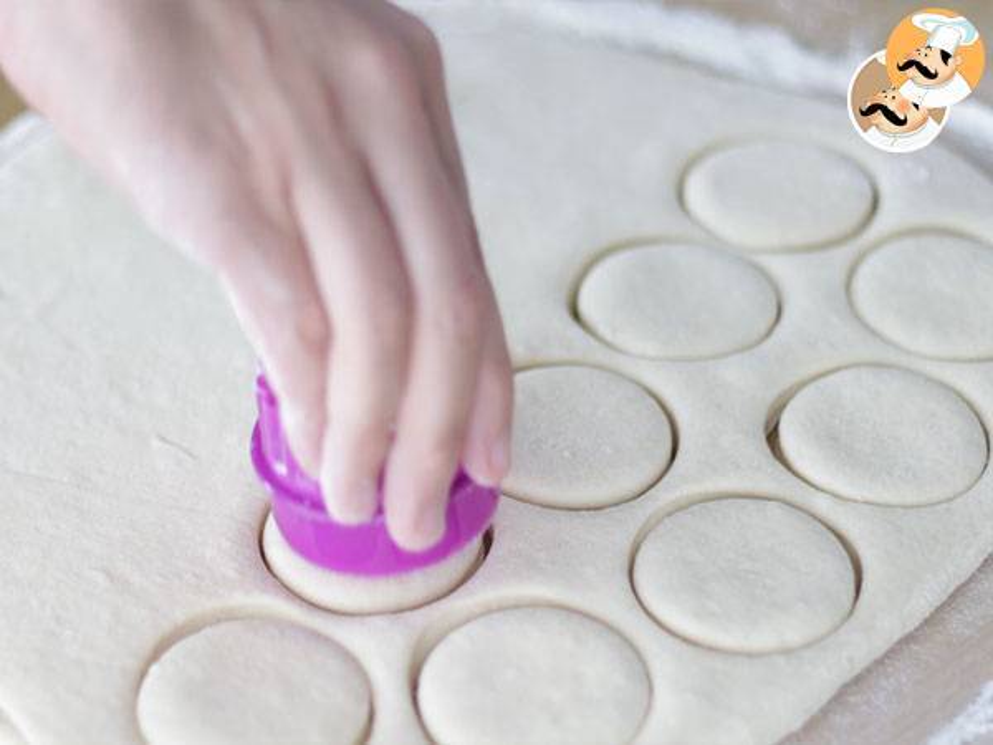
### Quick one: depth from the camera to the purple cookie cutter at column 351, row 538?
It's 75.8 cm away.

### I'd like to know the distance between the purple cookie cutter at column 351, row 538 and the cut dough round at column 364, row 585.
~2.5 cm

